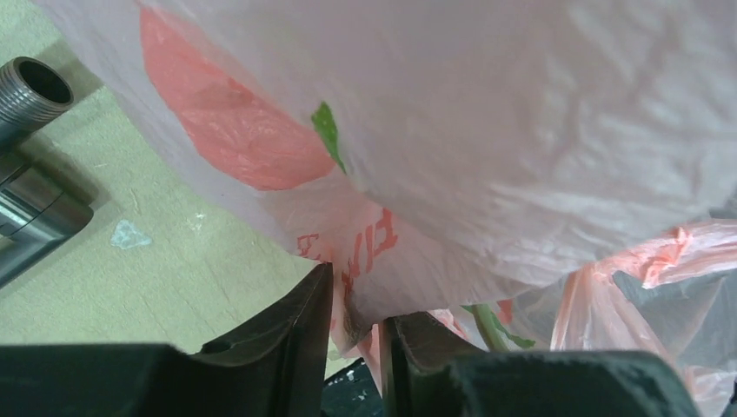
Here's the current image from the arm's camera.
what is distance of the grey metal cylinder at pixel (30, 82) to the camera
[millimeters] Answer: Approx. 125 mm
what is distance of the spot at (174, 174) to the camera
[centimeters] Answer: Approx. 17.9 cm
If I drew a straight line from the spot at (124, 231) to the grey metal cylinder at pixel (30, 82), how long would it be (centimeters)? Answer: Approx. 8.1 cm
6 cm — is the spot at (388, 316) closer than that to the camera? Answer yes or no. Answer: No
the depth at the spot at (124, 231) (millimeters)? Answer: Approx. 186 mm
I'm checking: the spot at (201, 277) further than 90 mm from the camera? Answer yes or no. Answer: Yes
